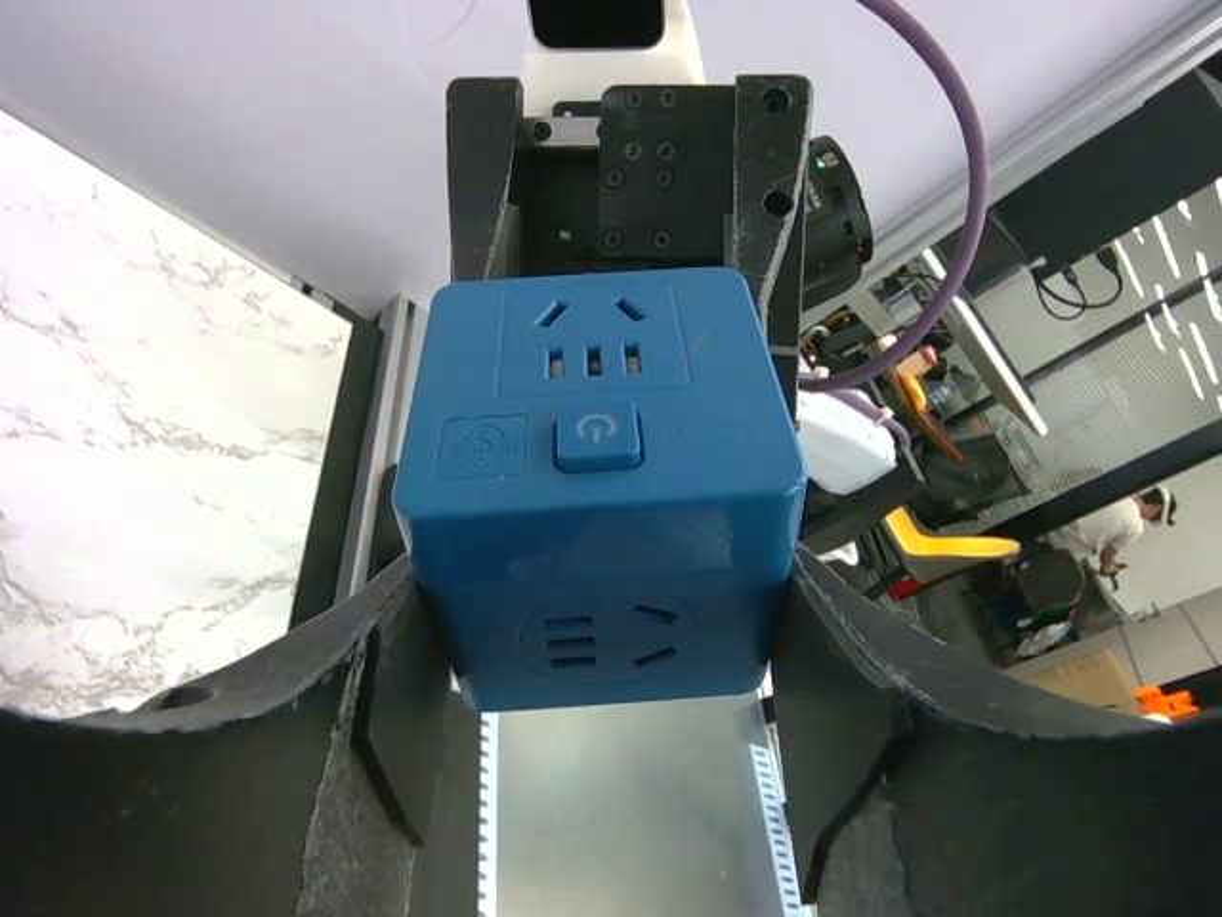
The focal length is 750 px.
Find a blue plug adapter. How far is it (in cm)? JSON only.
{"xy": [600, 486], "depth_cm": 10.4}
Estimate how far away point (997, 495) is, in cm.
377.4
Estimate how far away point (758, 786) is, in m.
0.752
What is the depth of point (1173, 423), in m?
3.930
